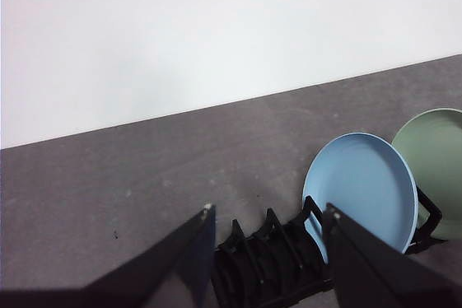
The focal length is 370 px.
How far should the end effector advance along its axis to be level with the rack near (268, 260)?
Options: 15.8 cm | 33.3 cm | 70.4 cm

33.3 cm

